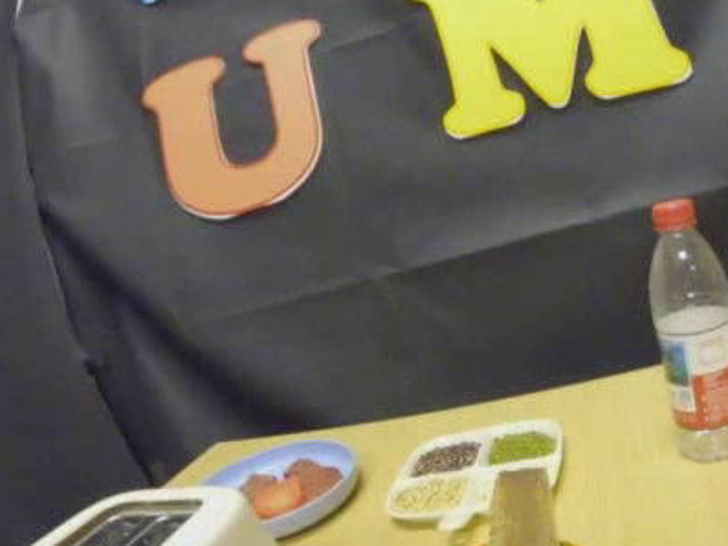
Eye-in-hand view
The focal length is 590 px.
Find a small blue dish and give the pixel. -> (288,480)
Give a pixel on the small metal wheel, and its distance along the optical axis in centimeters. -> no small metal wheel in this image
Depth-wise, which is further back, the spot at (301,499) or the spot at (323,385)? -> spot at (323,385)
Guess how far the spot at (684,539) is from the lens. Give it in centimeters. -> 31.3
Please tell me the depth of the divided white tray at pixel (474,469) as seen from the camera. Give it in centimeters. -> 50.9
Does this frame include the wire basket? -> no
